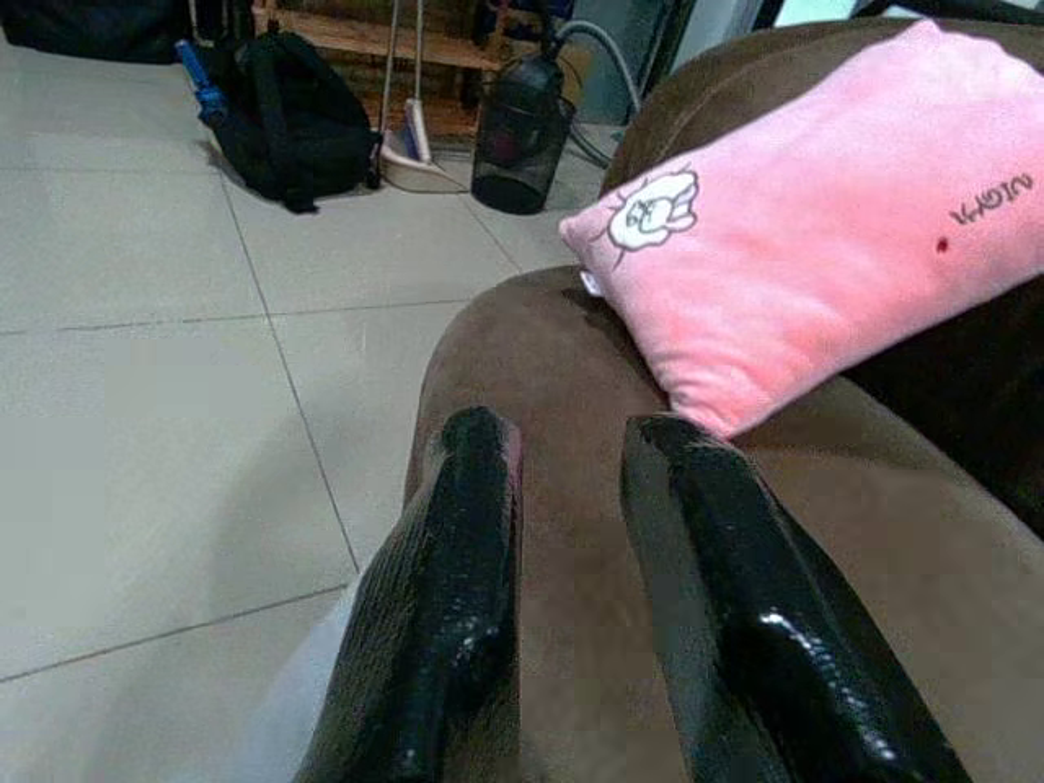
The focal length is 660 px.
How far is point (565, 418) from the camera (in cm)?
49.0
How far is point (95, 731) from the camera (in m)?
0.618
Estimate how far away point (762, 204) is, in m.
0.500
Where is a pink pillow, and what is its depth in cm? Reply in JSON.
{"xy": [875, 207], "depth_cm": 47.4}
